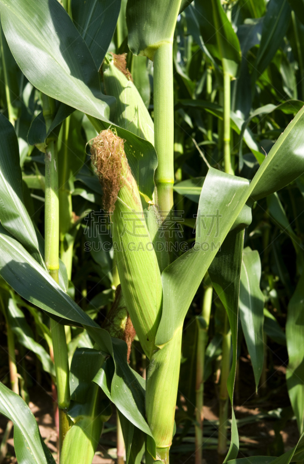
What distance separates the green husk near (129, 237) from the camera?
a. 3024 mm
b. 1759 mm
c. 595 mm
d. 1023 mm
c

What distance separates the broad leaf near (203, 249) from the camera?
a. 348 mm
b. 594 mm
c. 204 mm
b

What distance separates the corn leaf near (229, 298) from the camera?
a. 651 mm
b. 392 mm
a

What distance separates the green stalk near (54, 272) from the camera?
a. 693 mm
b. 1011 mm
a

